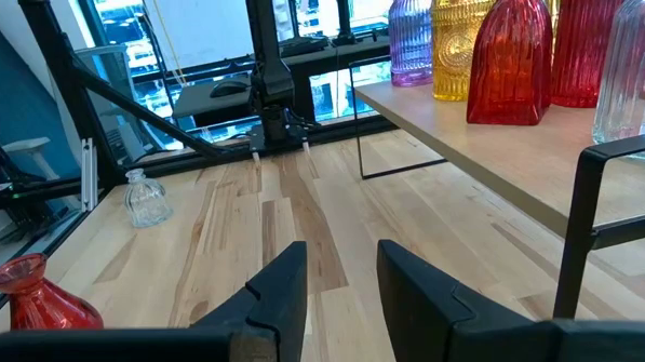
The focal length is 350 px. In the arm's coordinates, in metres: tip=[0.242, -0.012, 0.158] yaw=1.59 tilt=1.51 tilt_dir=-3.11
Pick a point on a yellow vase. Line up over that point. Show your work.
Yellow vase: at (453, 53)
Going straight down, the gripper lands: below the picture
Error right in the picture ~ 0.134 m
Error up in the picture ~ 0.277 m
Picture right, in the arm's axes = (cos(yaw), sin(yaw)) = (cos(1.59), sin(1.59)) = (-0.019, 1.000)
Picture up, in the arm's axes = (-sin(yaw), cos(yaw)) = (-1.000, -0.019)
Move = error right * picture right + error up * picture up = 0.134 * (-0.019, 1.000) + 0.277 * (-1.000, -0.019) = (-0.280, 0.129) m
Goal = tip + move = (0.242, -0.012) + (-0.280, 0.129) = (-0.038, 0.117) m
Length of the move = sqrt((-0.280)**2 + 0.129**2) = 0.308 m
Lined up before moving (within 0.02 m)? 0.308 >= 0.02, so no
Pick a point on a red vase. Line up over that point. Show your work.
Red vase: at (513, 44)
Going straight down, the gripper lands: below the picture
Error right in the picture ~ 0.140 m
Error up in the picture ~ 0.177 m
Picture right, in the arm's axes = (cos(yaw), sin(yaw)) = (cos(1.59), sin(1.59)) = (-0.019, 1.000)
Picture up, in the arm's axes = (-sin(yaw), cos(yaw)) = (-1.000, -0.019)
Move = error right * picture right + error up * picture up = 0.140 * (-0.019, 1.000) + 0.177 * (-1.000, -0.019) = (-0.180, 0.137) m
Goal = tip + move = (0.242, -0.012) + (-0.180, 0.137) = (0.062, 0.125) m
Length of the move = sqrt((-0.180)**2 + 0.137**2) = 0.226 m
Lined up before moving (within 0.02 m)? 0.226 >= 0.02, so no
